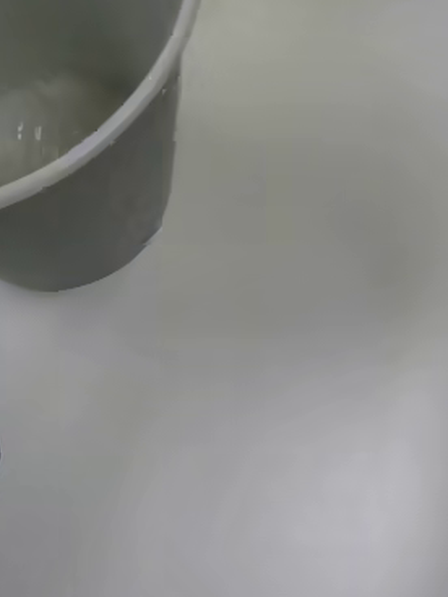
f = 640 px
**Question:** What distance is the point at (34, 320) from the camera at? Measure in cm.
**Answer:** 42.4 cm

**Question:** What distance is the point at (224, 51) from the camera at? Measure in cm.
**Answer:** 46.6 cm

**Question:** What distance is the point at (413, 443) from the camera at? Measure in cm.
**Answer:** 41.9 cm

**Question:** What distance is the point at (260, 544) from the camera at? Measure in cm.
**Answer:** 40.5 cm

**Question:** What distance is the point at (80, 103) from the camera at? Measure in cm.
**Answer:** 45.1 cm

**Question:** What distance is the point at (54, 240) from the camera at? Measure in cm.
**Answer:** 27.2 cm

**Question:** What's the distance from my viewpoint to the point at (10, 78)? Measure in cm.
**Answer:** 44.5 cm

